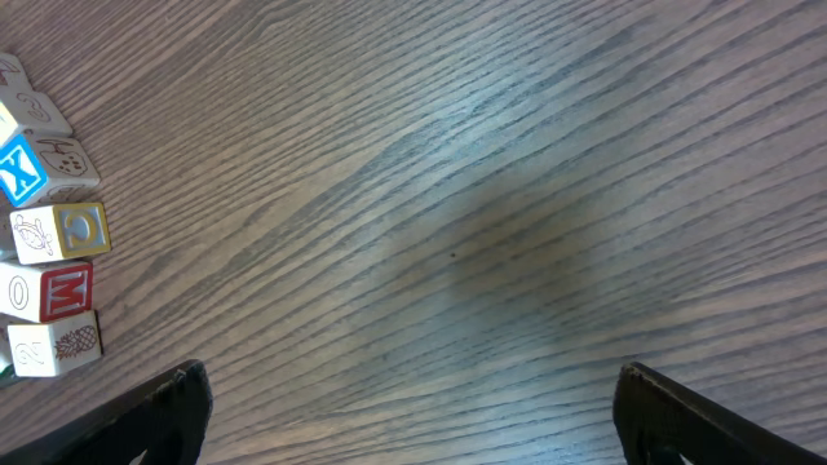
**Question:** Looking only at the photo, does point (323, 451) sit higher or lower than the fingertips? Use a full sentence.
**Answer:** In the photo, point (323, 451) appears lower than the fingertips.

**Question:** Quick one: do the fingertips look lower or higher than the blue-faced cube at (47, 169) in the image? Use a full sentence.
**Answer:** In the image, the fingertips appear lower than the blue-faced cube at (47, 169).

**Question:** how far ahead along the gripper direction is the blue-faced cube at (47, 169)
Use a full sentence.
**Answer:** Along the tool axis, the blue-faced cube at (47, 169) sits beyond the tool tip by 140 millimeters.

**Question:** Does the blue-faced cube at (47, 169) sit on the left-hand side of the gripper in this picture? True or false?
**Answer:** true

